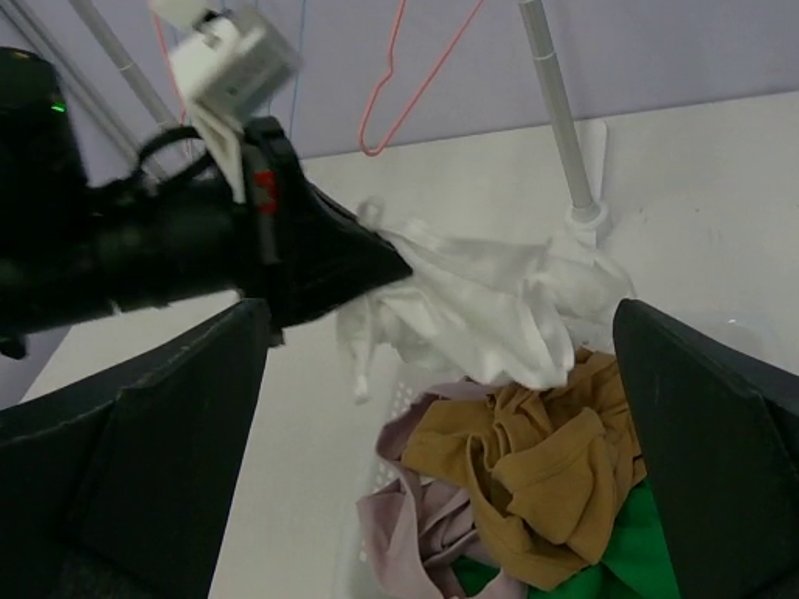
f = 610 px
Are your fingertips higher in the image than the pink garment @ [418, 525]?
Yes.
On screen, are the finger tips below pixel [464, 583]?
No.
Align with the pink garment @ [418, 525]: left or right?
Aligning the TCP with the pink garment requires a shift to the left.
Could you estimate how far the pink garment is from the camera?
The pink garment appears at a camera distance of 44.8 centimetres.
